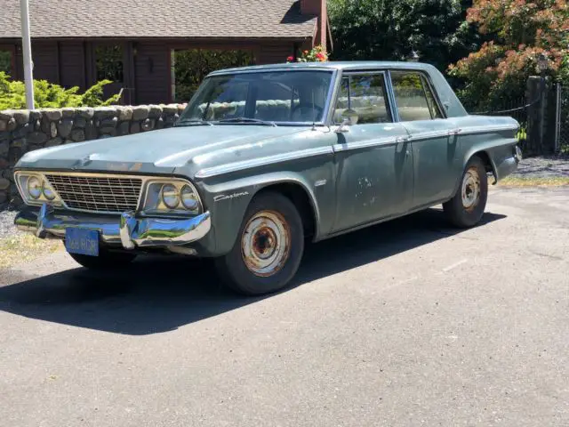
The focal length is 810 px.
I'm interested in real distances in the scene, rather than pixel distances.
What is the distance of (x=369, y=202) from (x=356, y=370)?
101 inches

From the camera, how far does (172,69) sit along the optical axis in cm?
2264

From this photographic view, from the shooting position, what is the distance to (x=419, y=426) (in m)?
3.69

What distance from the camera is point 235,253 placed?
570 centimetres

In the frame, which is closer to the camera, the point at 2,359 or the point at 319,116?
the point at 2,359

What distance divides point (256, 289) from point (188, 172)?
1084 mm

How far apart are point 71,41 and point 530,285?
18.8 meters

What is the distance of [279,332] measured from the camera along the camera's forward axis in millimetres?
5055

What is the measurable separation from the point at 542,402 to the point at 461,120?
4636mm

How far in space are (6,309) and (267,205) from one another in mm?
1982

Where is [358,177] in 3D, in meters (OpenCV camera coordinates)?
(0.61, -0.29, 6.61)

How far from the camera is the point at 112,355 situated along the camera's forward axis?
15.4ft

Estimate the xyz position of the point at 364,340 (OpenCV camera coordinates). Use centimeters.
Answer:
(48, 76, 488)

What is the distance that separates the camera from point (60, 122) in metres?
9.54

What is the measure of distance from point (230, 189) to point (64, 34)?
17.5m

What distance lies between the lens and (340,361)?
4516 millimetres

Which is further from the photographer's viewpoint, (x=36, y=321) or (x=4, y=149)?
(x=4, y=149)

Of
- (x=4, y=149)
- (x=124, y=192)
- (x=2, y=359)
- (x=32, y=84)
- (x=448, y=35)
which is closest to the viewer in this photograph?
(x=2, y=359)

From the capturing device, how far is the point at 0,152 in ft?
29.5

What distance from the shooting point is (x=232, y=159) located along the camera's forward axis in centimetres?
560

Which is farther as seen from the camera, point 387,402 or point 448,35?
point 448,35

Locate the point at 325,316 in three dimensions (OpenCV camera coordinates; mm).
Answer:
(274, 679, 5367)

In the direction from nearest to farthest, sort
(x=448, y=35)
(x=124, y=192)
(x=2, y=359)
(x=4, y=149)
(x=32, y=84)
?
(x=2, y=359)
(x=124, y=192)
(x=4, y=149)
(x=32, y=84)
(x=448, y=35)
